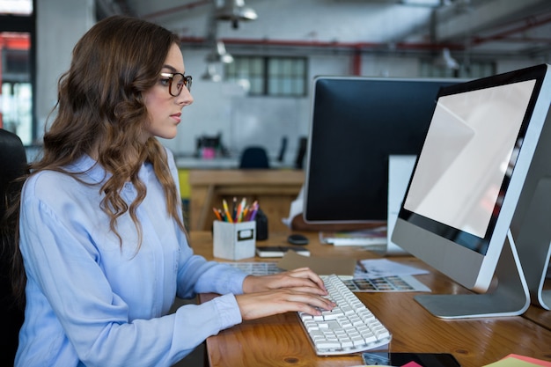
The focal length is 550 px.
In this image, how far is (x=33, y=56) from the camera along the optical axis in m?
6.55

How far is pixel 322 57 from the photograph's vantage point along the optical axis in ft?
38.2

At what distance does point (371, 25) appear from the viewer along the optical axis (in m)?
11.3

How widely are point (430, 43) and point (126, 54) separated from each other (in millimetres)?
11036

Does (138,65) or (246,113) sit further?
(246,113)

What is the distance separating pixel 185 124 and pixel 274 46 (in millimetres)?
2435

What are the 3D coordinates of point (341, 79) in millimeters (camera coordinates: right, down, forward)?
(185, -289, 1527)

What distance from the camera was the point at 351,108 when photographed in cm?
155

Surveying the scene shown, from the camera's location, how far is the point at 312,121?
1546 mm

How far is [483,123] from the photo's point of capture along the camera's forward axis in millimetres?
1017

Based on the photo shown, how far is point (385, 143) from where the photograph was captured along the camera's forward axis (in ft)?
5.22

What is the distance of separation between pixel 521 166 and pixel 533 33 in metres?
8.87

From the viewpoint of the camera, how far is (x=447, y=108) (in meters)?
1.18

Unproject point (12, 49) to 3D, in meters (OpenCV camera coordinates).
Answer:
(-3.19, -1.62, 6.67)

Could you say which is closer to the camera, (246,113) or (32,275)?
(32,275)

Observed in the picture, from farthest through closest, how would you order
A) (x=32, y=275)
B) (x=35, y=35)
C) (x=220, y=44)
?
(x=220, y=44)
(x=35, y=35)
(x=32, y=275)

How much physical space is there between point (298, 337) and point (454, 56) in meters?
11.1

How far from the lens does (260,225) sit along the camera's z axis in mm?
1710

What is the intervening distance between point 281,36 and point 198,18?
170 cm

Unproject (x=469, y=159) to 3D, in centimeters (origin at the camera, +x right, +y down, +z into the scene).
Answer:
(37, -5, 104)

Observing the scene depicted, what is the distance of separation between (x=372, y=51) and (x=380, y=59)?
0.31 meters

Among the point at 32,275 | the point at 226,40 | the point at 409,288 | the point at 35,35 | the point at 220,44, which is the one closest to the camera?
the point at 32,275
